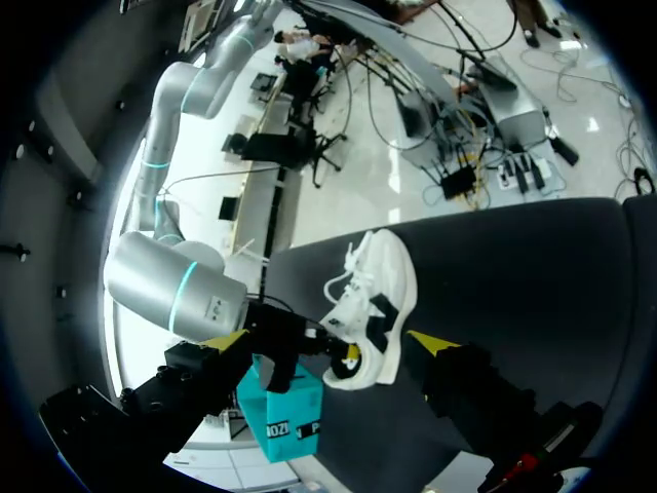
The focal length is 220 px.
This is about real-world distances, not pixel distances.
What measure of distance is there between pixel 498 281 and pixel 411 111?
1.089m

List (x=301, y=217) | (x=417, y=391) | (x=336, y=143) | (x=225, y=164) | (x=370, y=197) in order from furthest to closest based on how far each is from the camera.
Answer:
1. (x=225, y=164)
2. (x=301, y=217)
3. (x=336, y=143)
4. (x=370, y=197)
5. (x=417, y=391)

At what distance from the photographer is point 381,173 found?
156.1 cm

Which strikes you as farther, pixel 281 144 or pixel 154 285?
pixel 281 144

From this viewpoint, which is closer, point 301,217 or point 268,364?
point 268,364

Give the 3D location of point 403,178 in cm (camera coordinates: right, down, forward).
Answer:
(50.9, -50.3, 135.7)

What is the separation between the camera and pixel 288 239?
2.843 meters

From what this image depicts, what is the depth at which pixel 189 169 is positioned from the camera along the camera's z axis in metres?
2.607

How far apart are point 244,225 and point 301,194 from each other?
104.9 centimetres

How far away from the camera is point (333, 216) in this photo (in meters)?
2.039

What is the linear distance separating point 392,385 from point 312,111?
3850 millimetres

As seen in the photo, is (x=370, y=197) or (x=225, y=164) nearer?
(x=370, y=197)

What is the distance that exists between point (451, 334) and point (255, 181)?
3535mm

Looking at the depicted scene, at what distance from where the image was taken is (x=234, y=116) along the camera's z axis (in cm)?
298.9

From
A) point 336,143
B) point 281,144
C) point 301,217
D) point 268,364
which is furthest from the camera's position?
point 301,217

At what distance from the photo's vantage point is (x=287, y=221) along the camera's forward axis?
118.63 inches

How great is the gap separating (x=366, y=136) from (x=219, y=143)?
2.474 m

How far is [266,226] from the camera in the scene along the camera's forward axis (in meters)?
3.330

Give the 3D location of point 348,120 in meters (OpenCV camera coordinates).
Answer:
(0.218, -1.478, 2.117)

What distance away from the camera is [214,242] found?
9.124 ft

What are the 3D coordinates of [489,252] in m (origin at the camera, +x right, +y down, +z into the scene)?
(0.226, 0.000, 0.246)

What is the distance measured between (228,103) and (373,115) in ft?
9.368

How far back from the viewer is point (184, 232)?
2550 mm
